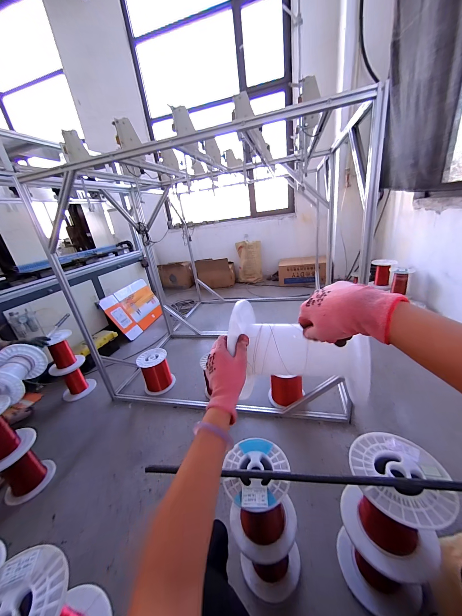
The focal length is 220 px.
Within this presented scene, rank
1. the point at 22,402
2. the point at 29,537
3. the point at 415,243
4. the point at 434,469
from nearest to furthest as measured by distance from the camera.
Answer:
the point at 434,469 → the point at 29,537 → the point at 22,402 → the point at 415,243

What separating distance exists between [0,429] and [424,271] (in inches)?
103.61

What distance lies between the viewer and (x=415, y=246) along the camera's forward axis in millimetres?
1746

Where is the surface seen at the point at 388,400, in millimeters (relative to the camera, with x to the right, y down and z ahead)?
(844, 497, 1200)

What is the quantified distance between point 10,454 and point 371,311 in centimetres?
145.8

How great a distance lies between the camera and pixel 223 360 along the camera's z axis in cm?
38.3

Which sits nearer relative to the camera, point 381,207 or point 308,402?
point 308,402

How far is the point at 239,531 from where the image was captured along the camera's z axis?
2.045 ft

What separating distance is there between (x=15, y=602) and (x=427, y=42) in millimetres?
2519

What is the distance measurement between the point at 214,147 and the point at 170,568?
157.4 centimetres

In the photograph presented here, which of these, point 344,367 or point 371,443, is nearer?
point 371,443

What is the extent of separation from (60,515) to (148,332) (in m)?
1.545

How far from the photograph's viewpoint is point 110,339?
80.01 inches

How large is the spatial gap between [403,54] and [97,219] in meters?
2.697

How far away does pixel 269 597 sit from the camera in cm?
65.7

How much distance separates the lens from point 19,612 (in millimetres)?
407

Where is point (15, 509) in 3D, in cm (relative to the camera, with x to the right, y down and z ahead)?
(-93.8, 87.8, 97.7)

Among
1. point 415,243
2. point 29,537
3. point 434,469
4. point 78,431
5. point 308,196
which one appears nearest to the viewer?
point 434,469

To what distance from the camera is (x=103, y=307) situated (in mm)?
2133

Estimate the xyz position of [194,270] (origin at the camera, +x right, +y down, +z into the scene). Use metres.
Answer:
(-0.451, -0.459, 2.775)

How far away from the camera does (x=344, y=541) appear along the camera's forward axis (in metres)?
0.724

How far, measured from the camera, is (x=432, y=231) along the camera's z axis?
1569mm

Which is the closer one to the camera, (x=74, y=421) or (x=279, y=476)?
(x=279, y=476)
